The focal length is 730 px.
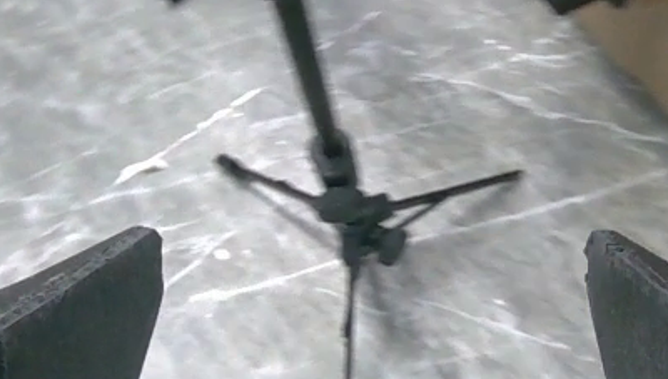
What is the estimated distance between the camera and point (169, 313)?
452 mm

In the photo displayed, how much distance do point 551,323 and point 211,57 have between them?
0.952 ft

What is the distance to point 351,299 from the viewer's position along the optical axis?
0.398m

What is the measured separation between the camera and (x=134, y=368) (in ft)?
0.465

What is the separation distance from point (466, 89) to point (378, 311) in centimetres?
15.9

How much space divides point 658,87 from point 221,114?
285 mm

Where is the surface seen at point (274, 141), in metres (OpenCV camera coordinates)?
(-0.038, -0.032, 0.485)

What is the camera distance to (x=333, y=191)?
302 mm

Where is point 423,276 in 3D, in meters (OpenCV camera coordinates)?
(0.055, 0.052, 0.437)

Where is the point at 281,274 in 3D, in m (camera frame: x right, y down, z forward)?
(-0.031, 0.052, 0.450)

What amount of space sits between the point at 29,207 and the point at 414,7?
29.2 centimetres

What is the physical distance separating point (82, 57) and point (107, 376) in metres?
0.444

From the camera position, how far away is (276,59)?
50.7cm

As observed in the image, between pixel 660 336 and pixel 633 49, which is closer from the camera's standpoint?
pixel 660 336

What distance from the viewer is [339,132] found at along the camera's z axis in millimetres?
285

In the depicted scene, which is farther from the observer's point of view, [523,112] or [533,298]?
[523,112]

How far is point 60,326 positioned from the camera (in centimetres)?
11.1

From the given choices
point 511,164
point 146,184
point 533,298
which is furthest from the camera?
point 146,184

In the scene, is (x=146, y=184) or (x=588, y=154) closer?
(x=588, y=154)

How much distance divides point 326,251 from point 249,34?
17.2 centimetres

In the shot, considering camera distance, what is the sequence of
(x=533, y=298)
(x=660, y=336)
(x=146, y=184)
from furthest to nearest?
(x=146, y=184) → (x=533, y=298) → (x=660, y=336)

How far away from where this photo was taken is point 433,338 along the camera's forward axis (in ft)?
1.388

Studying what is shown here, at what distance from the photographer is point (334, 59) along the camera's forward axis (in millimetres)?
501
